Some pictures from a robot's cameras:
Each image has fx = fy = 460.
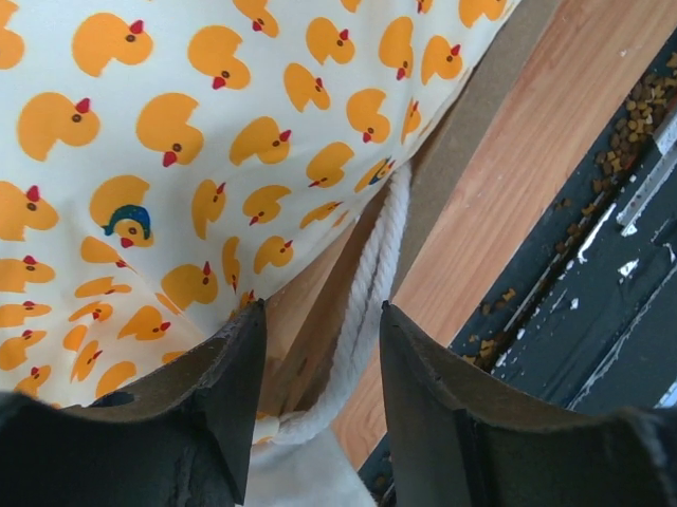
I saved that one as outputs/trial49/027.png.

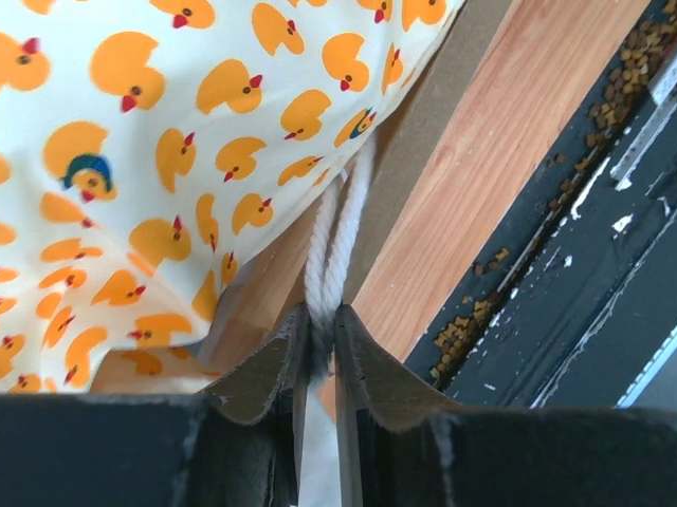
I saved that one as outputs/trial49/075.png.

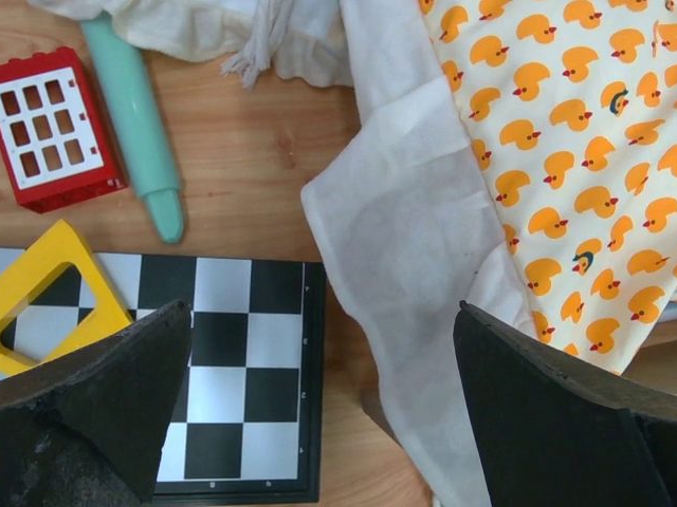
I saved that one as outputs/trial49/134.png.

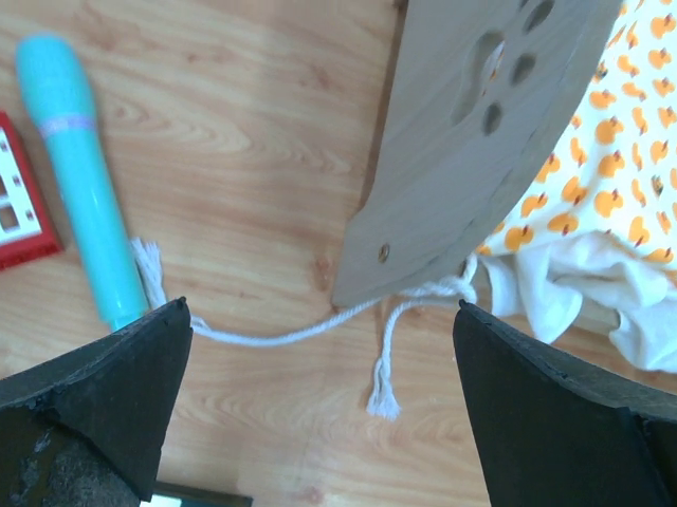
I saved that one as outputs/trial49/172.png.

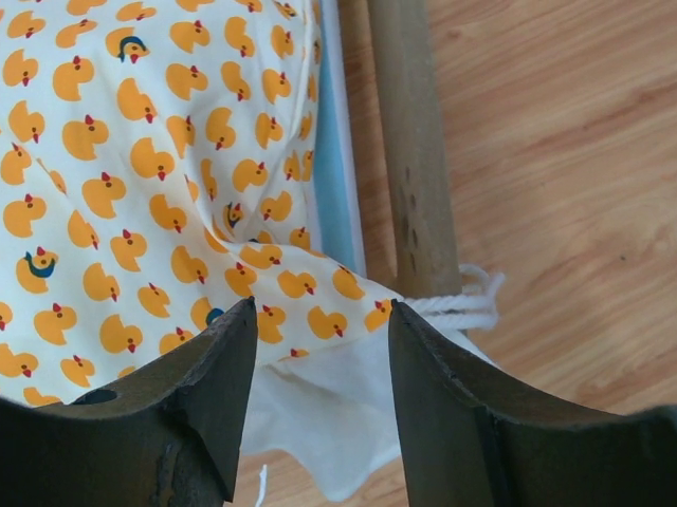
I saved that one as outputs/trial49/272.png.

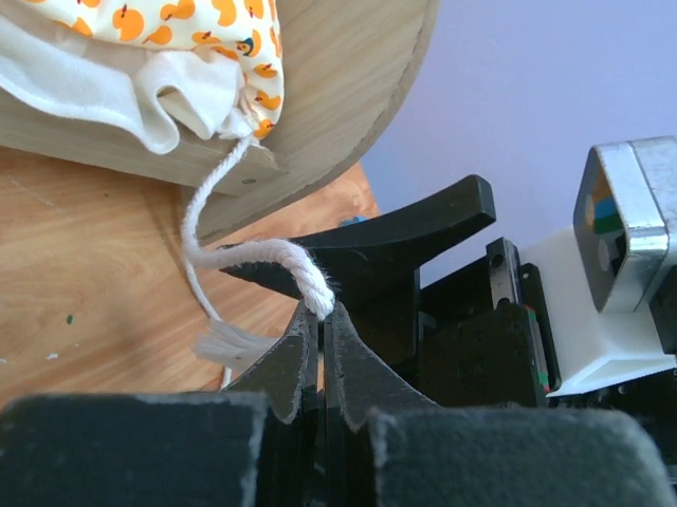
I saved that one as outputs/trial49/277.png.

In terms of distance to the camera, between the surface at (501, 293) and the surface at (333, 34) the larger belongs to the surface at (333, 34).
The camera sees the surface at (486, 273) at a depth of 7 inches.
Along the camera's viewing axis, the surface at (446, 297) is 8 inches out.
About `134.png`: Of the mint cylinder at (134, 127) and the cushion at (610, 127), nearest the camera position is the cushion.
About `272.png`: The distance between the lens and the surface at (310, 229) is 10 inches.
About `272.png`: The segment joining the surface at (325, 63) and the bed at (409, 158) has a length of 3 inches.
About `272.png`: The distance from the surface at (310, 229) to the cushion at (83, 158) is 4 inches.
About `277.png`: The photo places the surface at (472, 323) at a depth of 7 inches.
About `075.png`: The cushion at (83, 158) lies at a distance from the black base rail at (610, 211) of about 13 inches.
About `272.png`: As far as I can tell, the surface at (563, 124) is 14 inches from the camera.
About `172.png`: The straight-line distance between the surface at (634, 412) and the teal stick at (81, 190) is 13 inches.
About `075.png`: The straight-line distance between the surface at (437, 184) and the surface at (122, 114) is 9 inches.
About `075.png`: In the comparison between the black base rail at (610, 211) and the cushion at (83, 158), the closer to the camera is the cushion.
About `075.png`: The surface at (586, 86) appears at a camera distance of 12 inches.
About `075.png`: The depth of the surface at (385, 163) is 6 inches.
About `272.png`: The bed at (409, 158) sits 9 inches from the camera.
